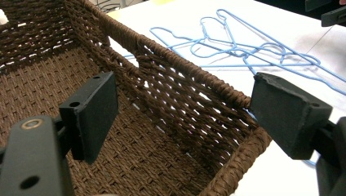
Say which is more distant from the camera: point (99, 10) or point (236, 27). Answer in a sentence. It would be point (236, 27).
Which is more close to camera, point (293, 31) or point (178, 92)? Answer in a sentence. Pretty sure it's point (178, 92).
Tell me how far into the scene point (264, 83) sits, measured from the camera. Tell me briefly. Roughly 90 mm.
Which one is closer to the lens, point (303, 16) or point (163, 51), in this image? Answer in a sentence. I'd say point (163, 51).
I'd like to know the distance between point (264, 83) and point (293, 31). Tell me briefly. Looks like 456 mm.
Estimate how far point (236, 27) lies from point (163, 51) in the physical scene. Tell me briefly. Roughly 354 mm in a straight line.
